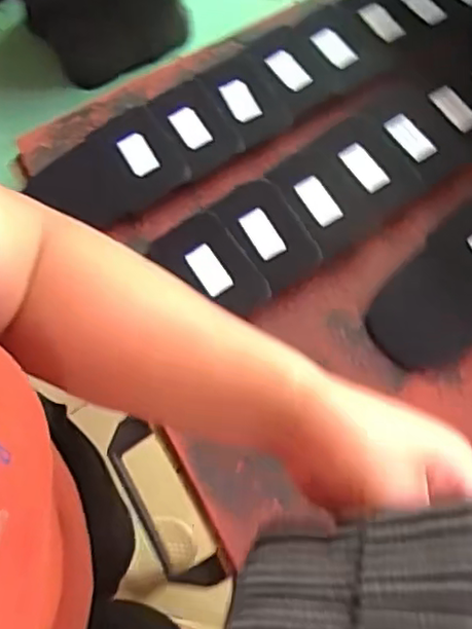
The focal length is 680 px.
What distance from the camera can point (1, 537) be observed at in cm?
29.2

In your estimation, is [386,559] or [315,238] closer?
[386,559]

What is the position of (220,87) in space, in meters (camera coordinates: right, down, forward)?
(-0.014, -0.209, 0.602)

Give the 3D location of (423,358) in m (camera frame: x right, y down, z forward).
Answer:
(0.142, 0.032, 0.515)

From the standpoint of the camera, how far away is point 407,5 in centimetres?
61.1

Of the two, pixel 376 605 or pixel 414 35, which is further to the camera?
pixel 414 35

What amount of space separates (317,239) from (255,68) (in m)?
0.183

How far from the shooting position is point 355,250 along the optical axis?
0.546m

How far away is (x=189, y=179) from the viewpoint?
0.578 meters

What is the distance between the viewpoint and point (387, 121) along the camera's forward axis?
57.2cm

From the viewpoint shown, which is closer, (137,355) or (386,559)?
(386,559)

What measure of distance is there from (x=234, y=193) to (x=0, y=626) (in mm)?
372

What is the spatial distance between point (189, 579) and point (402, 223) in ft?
1.041

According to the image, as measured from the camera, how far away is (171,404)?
1.253 ft

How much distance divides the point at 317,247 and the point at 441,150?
0.141 m

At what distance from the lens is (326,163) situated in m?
0.565

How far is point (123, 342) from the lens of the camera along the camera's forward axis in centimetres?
37.3

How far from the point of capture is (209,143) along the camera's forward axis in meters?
0.584

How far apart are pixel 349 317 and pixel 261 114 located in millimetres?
202

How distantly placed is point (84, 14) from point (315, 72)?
246 mm

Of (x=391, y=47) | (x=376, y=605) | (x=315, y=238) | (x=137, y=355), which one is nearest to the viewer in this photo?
(x=376, y=605)

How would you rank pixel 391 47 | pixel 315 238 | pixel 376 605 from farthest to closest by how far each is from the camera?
pixel 391 47
pixel 315 238
pixel 376 605

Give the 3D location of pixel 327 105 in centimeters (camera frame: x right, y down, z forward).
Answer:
(8.3, -19.0, 59.5)
